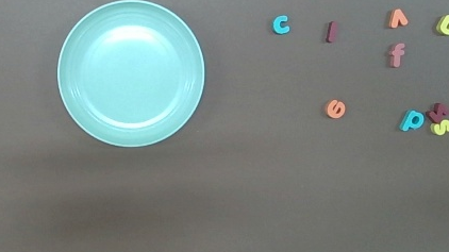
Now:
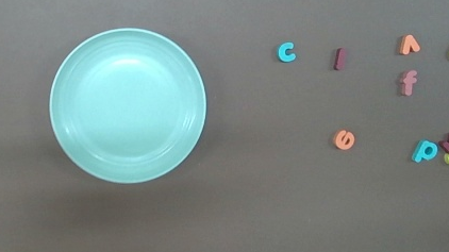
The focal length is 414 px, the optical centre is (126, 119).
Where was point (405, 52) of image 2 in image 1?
[394, 26]
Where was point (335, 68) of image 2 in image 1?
[327, 41]
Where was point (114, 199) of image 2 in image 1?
[117, 164]
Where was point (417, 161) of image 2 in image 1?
[405, 130]
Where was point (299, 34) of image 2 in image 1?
[293, 7]
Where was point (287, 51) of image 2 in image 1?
[282, 24]
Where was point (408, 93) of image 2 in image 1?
[396, 64]
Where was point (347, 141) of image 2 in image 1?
[338, 111]
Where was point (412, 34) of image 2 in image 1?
[400, 8]
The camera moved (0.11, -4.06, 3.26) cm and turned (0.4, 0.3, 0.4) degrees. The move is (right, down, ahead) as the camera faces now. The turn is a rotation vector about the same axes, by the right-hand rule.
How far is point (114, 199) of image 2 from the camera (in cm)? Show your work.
Match in image 1: (117, 164)
Lens distortion: small
Corrected for the turn = (117, 164) rotated by (-0.4, -0.3, -0.4) degrees = (115, 167)
Disparity in y = 167 - 199 = -32 px
Pixels from centre = 167 - 119 = 48 px
Depth = (focal length * move down - pixels from centre * move ahead) / disparity = (414 * (-4.06) - 48 * 3.26) / (-32) = (-1680.84 - 156.48) / (-32) = -1837.32 / (-32) = 57.4 cm
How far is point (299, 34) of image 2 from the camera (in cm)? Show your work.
Match in image 1: (293, 7)
Lens distortion: small
Corrected for the turn = (293, 7) rotated by (-0.4, -0.3, -0.4) degrees = (289, 9)
Disparity in y = 9 - 34 = -25 px
Pixels from centre = 9 - 119 = -110 px
Depth = (focal length * move down - pixels from centre * move ahead) / disparity = (414 * (-4.06) - (-110) * 3.26) / (-25) = (-1680.84 - (-358.6)) / (-25) = -1322.24 / (-25) = 52.9 cm
